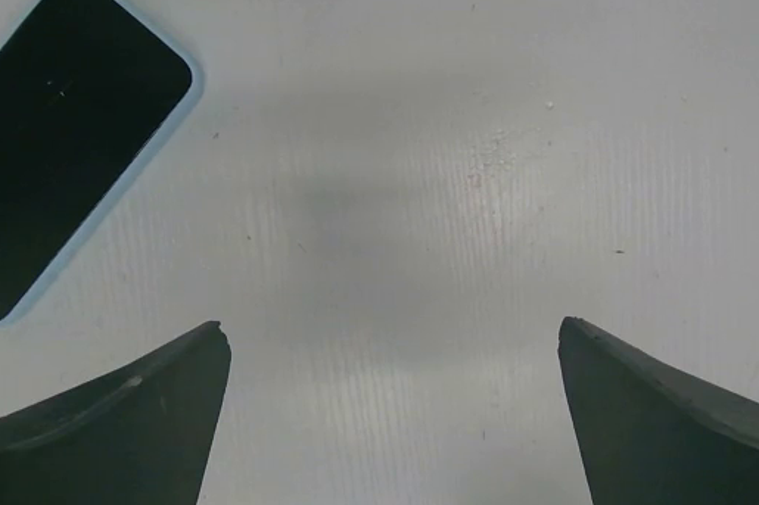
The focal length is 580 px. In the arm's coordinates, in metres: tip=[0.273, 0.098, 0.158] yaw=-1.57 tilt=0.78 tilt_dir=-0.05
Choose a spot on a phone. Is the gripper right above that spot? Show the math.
Phone: at (31, 158)
Spot straight below the gripper: (380, 270)
Gap right in the picture ≈ -0.164 m
Gap up in the picture ≈ 0.055 m
Picture right, in the arm's axes = (cos(yaw), sin(yaw)) = (cos(-1.57), sin(-1.57)) = (0.001, -1.000)
Picture up, in the arm's axes = (-sin(yaw), cos(yaw)) = (1.000, 0.001)
Move = gap right × picture right + gap up × picture up = -0.164 × (0.001, -1.000) + 0.055 × (1.000, 0.001) = (0.055, 0.164) m
New position = tip + move = (0.273, 0.098) + (0.055, 0.164) = (0.328, 0.262) m
Distance to move = √(0.055² + 0.164²) = 0.173 m
Lined up (within 0.02 m)? 0.173 ≥ 0.02, so no
